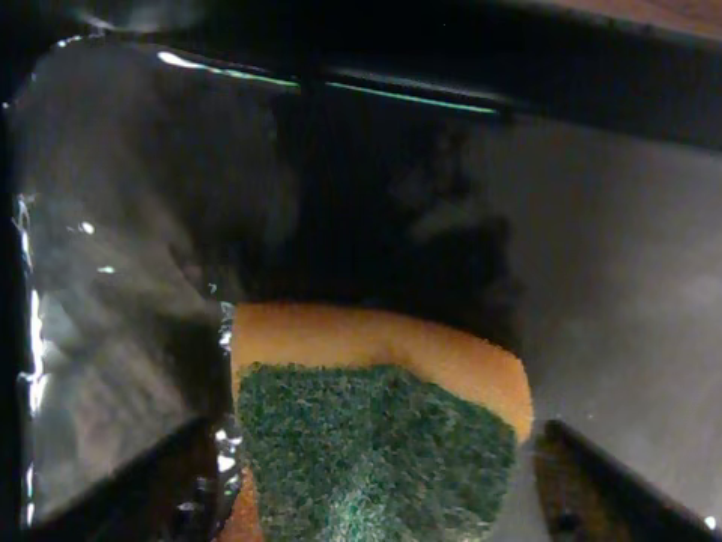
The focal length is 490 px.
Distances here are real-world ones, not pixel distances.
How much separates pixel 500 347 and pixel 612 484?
1.59 inches

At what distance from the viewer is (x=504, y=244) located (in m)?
0.099

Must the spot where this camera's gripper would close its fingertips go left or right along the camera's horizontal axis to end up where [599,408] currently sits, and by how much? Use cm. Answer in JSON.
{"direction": "right", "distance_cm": 5.2}

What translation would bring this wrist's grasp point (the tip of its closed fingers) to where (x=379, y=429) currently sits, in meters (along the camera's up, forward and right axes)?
(0.007, -0.013, 0.001)

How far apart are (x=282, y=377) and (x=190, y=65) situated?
58 millimetres

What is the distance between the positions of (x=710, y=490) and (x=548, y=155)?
94 millimetres

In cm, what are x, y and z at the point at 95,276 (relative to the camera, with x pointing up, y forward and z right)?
(-0.1, 9.7, -5.2)

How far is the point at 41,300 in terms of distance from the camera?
9.8 cm

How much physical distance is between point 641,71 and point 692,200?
2.9 centimetres

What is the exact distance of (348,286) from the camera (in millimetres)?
100

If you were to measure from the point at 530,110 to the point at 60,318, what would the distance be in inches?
3.96

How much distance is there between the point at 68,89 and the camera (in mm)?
88

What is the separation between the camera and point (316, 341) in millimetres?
85

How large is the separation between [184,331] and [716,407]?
121 millimetres

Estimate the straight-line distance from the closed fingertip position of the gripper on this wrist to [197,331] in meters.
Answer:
0.042

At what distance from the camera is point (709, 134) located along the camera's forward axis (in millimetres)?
94

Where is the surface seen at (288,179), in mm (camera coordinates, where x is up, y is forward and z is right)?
(17, 94, -14)

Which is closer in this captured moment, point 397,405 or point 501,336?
point 397,405

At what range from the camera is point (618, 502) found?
6.2 centimetres

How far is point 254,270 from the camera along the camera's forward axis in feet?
0.322

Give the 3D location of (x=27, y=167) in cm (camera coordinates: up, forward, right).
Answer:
(1.9, 9.0, -6.1)

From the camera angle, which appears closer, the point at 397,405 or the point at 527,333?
the point at 397,405

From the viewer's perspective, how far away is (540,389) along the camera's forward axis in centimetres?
10.7
